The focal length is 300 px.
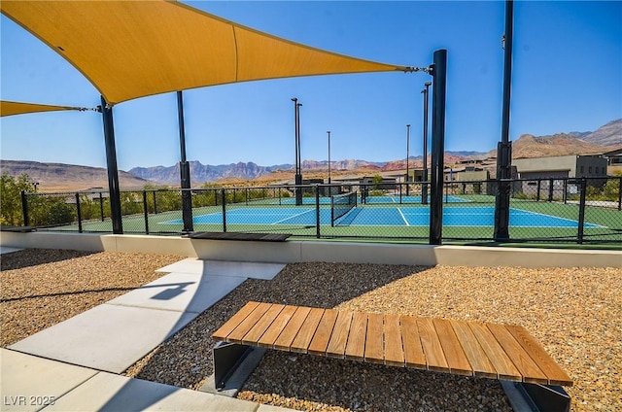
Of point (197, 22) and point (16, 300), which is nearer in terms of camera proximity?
point (197, 22)

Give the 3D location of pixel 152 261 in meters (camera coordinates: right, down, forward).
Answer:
(-3.22, 1.13, 5.99)

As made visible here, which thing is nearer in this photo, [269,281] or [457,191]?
[269,281]

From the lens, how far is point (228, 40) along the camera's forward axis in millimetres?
3863

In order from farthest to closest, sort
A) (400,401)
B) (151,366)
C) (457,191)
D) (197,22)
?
(457,191) > (197,22) > (151,366) > (400,401)

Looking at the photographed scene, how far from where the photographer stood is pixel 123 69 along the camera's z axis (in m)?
4.63

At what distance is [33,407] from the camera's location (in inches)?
82.5

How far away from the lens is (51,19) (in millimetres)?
3418

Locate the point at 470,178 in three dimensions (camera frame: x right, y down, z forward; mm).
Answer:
(22001, -3812, 40656)

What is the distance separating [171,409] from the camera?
205cm

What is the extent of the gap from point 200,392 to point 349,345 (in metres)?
1.18

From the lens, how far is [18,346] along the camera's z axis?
117 inches

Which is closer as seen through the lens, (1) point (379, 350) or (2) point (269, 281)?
(1) point (379, 350)

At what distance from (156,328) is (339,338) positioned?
2.19 meters

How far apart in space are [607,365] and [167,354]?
12.3 feet

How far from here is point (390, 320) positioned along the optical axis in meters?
2.64

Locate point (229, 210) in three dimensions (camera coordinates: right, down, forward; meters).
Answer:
(-4.51, 0.24, 16.41)

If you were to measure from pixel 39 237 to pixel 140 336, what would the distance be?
659 cm

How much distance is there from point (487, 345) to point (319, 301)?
6.82ft

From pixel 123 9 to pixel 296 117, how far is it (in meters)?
14.9

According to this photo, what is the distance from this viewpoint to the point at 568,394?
6.48 feet

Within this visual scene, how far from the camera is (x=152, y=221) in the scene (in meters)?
11.7

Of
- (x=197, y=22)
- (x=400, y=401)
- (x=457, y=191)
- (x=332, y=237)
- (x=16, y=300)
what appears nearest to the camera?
(x=400, y=401)
